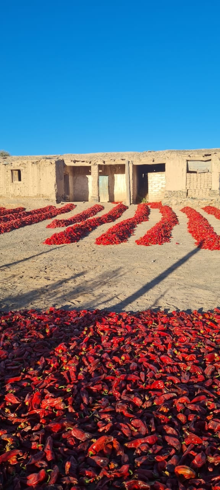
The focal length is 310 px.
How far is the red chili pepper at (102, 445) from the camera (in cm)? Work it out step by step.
Endpoints: (89, 455), (110, 435)
True size ≈ 22.0 cm
Size in the image = √((110 - 89)² + (455 - 435)²) = 29 px
Depth = focal length × true size / size in the image = 310 × 22.0 / 29 = 235.2 cm
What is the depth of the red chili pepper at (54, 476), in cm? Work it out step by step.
Endpoints: (56, 465), (51, 484)
True size ≈ 13.5 cm
Size in the image = √((56 - 51)² + (484 - 465)²) = 20 px
Depth = focal length × true size / size in the image = 310 × 13.5 / 20 = 209.2 cm
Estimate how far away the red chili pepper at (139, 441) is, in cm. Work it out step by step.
Endpoints: (125, 446), (157, 438)
True size ≈ 26.0 cm
Size in the image = √((157 - 125)² + (446 - 438)²) = 33 px
Depth = focal length × true size / size in the image = 310 × 26.0 / 33 = 244.2 cm
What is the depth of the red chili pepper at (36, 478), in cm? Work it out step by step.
Endpoints: (25, 483), (46, 474)
True size ≈ 15.3 cm
Size in the image = √((46 - 25)² + (483 - 474)²) = 23 px
Depth = focal length × true size / size in the image = 310 × 15.3 / 23 = 206.2 cm
